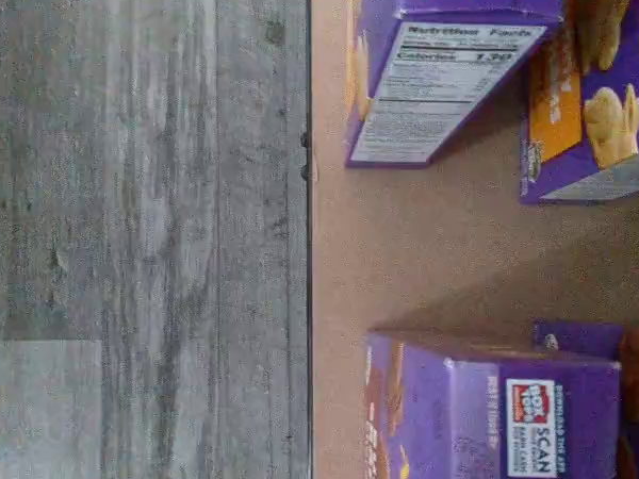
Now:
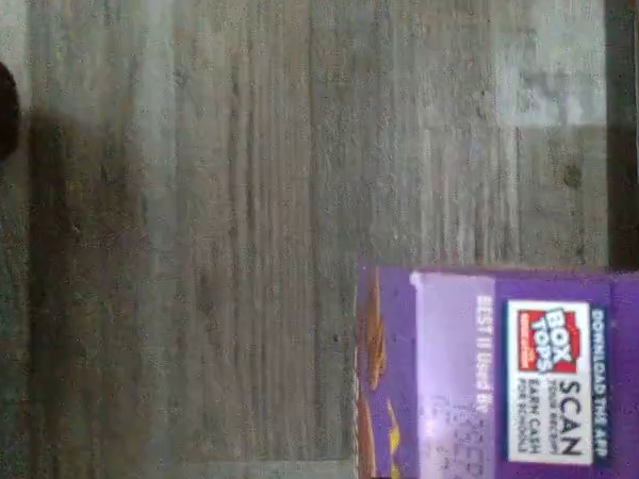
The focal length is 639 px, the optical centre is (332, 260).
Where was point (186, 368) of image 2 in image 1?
out of view
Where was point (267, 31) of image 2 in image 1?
out of view
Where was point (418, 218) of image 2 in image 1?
[104, 73]
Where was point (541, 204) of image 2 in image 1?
[242, 62]
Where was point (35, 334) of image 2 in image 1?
out of view
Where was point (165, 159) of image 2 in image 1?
out of view
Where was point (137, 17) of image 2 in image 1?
out of view
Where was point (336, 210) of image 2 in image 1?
[10, 62]
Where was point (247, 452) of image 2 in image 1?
out of view
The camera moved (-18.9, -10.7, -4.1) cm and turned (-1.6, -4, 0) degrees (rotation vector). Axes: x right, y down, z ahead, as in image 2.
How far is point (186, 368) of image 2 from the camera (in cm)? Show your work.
In image 1: out of view, so can't triangulate
Estimated depth: about 48.3 cm
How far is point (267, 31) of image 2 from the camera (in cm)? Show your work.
In image 1: out of view, so can't triangulate
Estimated depth: about 49.0 cm
